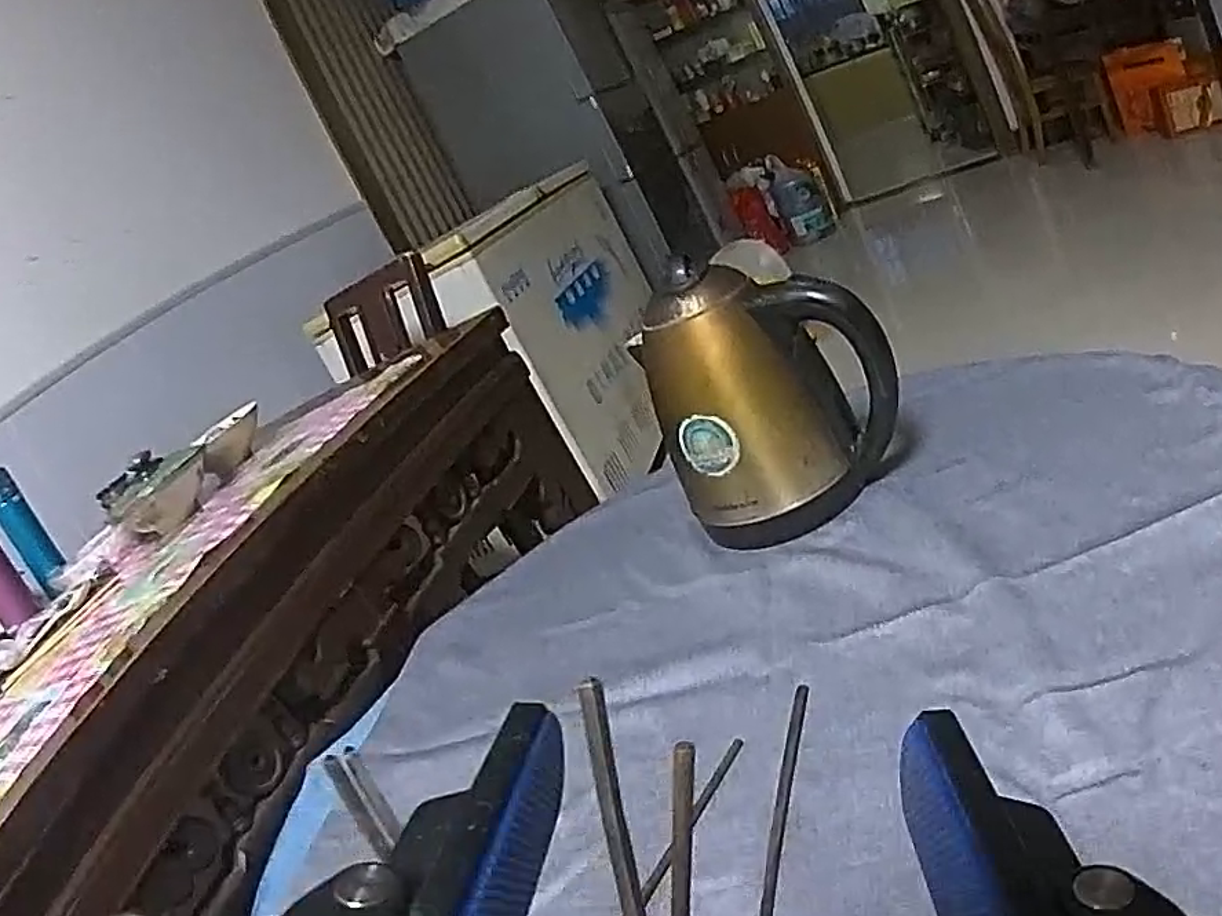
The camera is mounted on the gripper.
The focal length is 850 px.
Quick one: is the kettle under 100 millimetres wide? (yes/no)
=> No.
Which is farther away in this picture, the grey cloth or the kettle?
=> The kettle.
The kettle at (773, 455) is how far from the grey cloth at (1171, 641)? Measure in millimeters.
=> About 340 millimetres.
